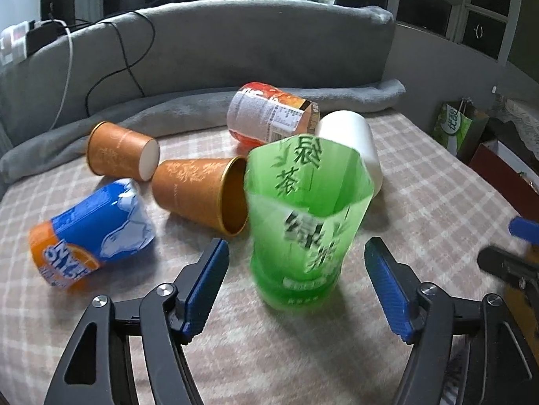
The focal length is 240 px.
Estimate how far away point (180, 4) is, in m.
0.266
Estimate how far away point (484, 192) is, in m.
0.295
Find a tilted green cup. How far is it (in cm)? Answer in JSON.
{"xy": [306, 223], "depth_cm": 9.7}
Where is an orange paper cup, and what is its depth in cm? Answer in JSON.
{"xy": [200, 192], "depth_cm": 18.3}
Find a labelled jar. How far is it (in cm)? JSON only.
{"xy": [268, 115], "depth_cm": 26.8}
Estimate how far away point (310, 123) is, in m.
0.275
